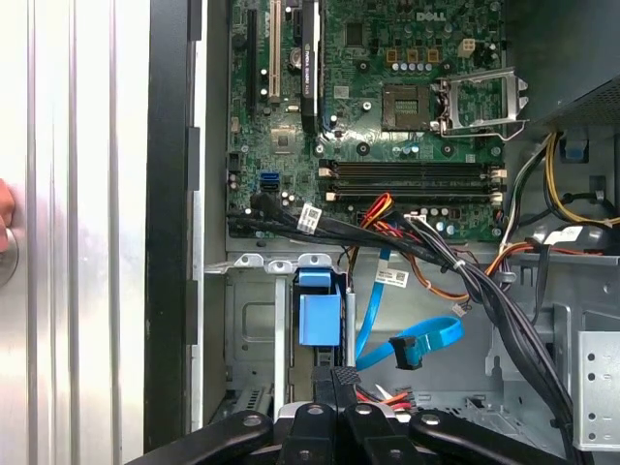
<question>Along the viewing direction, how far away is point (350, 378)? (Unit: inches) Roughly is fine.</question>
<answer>approx. 6in</answer>
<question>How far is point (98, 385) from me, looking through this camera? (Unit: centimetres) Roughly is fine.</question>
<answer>approx. 36cm</answer>
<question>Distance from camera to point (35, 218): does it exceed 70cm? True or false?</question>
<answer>false</answer>
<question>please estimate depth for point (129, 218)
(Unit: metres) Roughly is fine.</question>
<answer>approx. 0.36m</answer>
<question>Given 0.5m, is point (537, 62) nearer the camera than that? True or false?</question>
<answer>true</answer>
